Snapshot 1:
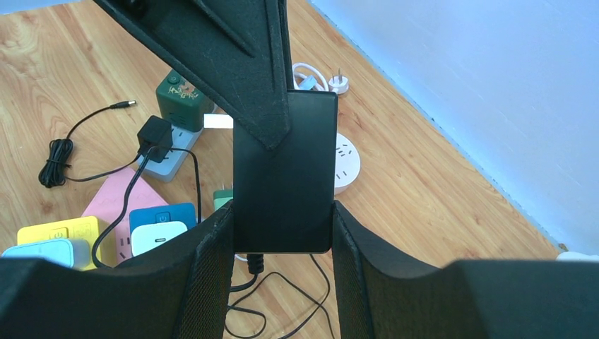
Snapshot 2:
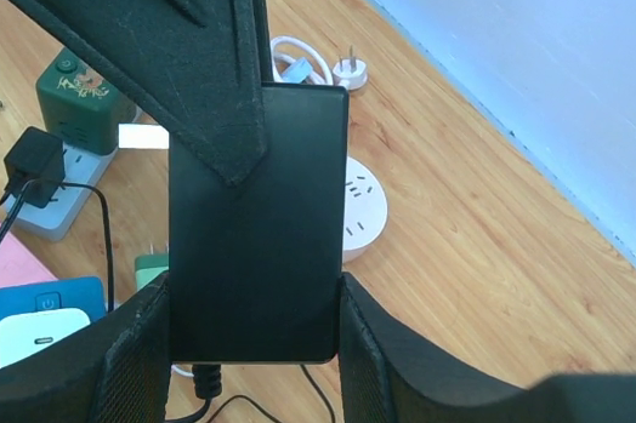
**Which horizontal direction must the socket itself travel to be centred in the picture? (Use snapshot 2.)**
right

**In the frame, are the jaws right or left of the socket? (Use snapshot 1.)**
right

